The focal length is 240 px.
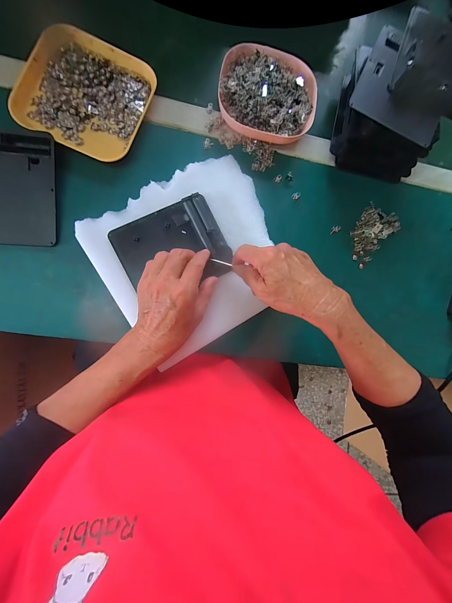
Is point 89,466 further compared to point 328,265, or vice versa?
point 328,265

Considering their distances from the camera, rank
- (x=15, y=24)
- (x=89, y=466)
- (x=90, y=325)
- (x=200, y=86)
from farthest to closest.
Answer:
(x=15, y=24), (x=200, y=86), (x=90, y=325), (x=89, y=466)

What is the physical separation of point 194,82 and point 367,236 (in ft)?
1.113

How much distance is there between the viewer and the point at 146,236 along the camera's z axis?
1.023 ft

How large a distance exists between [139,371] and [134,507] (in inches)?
4.76

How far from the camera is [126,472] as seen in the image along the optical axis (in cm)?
18.3

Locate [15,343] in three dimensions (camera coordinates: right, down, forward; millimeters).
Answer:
(-392, 79, 451)

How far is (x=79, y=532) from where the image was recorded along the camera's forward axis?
156mm

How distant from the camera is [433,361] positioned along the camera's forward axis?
388 mm

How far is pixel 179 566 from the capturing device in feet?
0.449

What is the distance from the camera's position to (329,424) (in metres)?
1.113

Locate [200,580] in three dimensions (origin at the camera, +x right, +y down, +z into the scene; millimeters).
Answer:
(-14, 152, 132)

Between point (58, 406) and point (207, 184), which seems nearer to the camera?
point (58, 406)

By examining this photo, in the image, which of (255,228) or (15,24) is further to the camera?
(15,24)

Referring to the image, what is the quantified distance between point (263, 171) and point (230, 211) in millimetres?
81

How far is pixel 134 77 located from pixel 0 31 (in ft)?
1.159

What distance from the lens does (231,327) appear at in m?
0.323

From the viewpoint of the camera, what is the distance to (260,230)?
0.337 metres

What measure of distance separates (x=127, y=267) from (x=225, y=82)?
0.277 m

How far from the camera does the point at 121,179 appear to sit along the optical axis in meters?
0.314

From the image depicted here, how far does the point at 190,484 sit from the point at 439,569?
0.567 ft

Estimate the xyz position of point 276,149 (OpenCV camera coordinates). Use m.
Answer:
(0.072, -0.218, 0.347)

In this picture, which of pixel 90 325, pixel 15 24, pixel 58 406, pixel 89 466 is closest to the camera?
pixel 89 466
